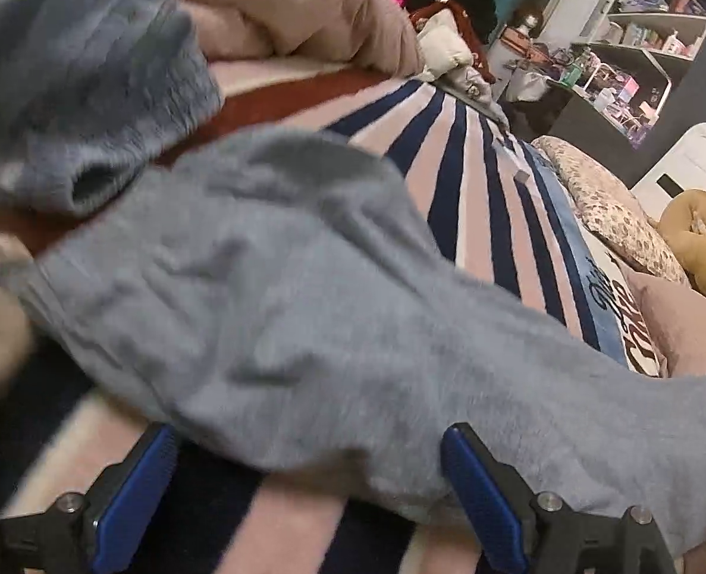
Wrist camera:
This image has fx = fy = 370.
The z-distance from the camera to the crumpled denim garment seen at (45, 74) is 11.8 centimetres.
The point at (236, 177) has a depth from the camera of 17.4 centimetres.
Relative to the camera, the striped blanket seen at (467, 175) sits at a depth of 47.5 centimetres.
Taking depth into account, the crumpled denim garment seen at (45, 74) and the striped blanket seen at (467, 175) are 47.9 centimetres apart.
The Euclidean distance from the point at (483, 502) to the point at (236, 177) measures 17.4 centimetres.
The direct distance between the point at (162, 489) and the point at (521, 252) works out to 39.5 centimetres.
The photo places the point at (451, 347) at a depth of 15.2 centimetres.
